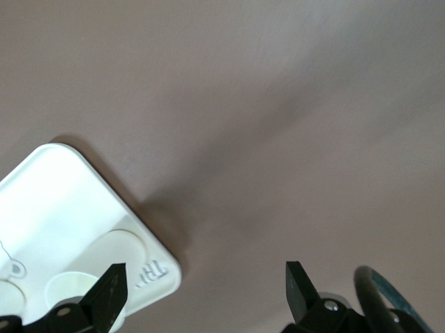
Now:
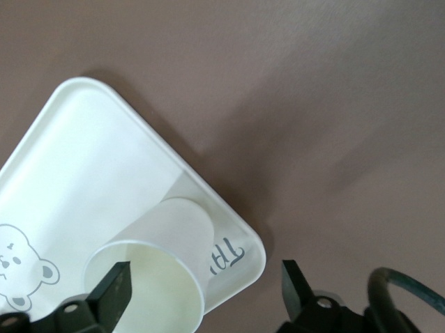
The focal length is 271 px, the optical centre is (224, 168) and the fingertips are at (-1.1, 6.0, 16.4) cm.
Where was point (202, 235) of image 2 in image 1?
[136, 257]
